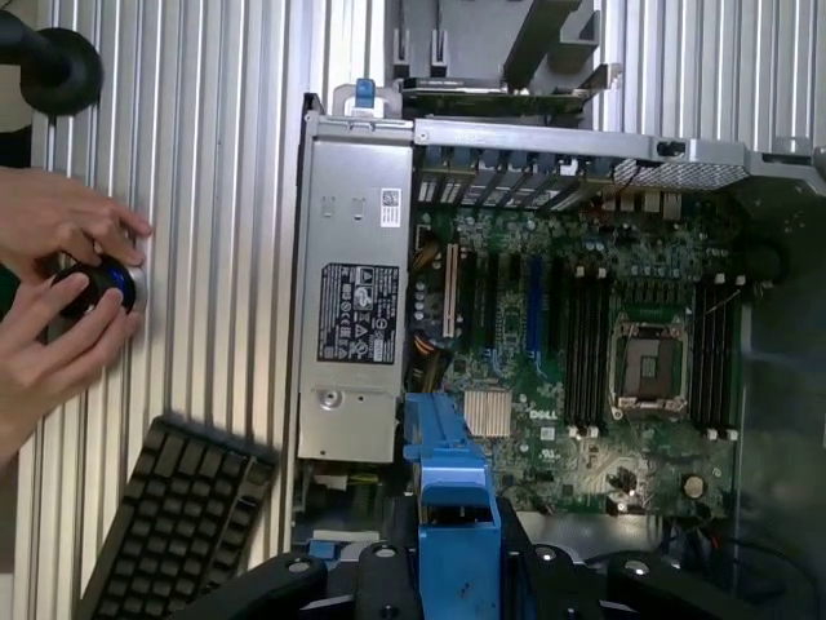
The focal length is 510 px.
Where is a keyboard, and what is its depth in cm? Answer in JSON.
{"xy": [182, 516], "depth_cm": 45.5}
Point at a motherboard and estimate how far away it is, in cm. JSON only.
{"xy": [581, 337], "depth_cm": 48.4}
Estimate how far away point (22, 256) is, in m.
0.440
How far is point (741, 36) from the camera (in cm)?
51.4
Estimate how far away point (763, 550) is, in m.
0.454
